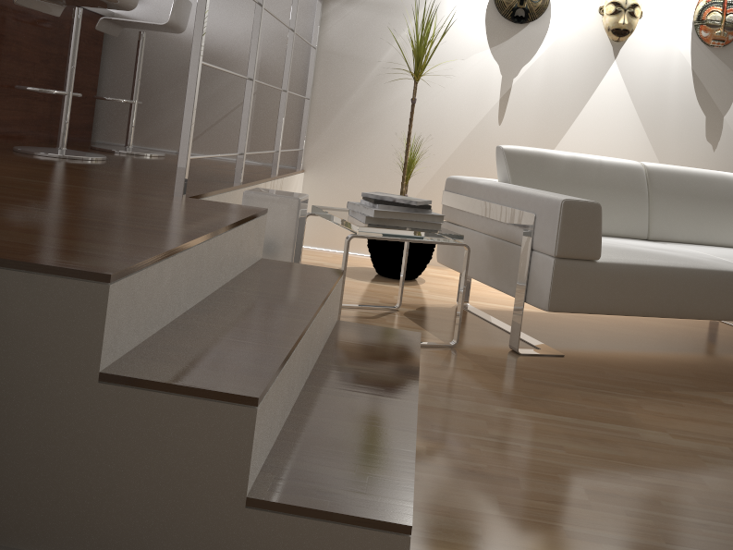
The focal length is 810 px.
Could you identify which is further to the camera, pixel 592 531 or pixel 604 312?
pixel 604 312

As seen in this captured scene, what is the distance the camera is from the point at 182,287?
1647 millimetres

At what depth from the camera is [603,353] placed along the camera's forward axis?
10.4 feet

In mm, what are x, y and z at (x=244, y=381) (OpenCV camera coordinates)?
(-194, 165, 1322)

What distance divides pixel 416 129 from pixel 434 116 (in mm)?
133

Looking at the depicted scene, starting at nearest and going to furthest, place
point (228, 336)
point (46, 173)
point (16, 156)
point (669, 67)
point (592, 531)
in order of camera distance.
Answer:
point (228, 336) → point (592, 531) → point (46, 173) → point (16, 156) → point (669, 67)

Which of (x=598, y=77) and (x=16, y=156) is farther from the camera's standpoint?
(x=598, y=77)

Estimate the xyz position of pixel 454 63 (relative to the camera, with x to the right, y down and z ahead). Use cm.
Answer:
(51, -121, 453)

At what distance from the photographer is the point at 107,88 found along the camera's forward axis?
15.5ft

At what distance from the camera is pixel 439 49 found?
4.52 metres

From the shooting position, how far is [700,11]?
435cm

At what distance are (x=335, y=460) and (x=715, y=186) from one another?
9.71ft

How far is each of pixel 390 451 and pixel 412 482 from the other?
12cm

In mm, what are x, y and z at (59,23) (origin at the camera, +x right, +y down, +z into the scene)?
(-1599, -1294, 4025)

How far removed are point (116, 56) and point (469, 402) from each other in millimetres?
3349

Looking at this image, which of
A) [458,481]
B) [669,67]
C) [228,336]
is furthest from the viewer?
[669,67]

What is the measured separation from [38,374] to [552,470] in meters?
1.19

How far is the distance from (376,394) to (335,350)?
0.32 m

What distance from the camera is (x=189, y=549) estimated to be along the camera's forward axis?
4.28 feet

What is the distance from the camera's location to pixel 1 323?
50.0 inches

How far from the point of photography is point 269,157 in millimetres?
4701

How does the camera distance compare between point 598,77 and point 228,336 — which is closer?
point 228,336

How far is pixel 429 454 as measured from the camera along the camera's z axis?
1.96 meters
